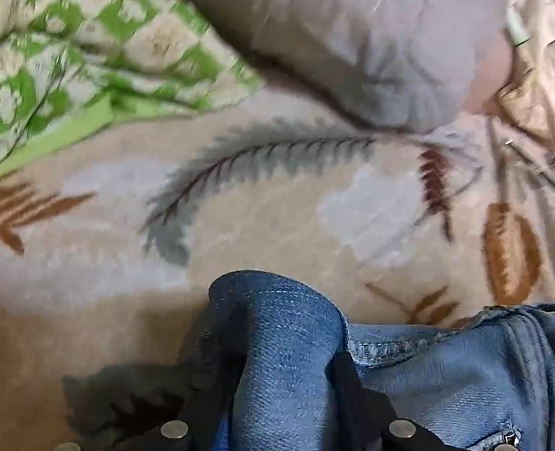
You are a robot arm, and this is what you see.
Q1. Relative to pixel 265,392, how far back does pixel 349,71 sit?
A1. approx. 206mm

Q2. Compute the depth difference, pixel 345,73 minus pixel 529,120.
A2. approx. -217mm

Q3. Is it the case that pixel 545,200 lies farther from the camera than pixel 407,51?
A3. yep

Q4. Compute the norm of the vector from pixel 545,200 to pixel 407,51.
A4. approx. 321mm

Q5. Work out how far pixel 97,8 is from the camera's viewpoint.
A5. approx. 215mm

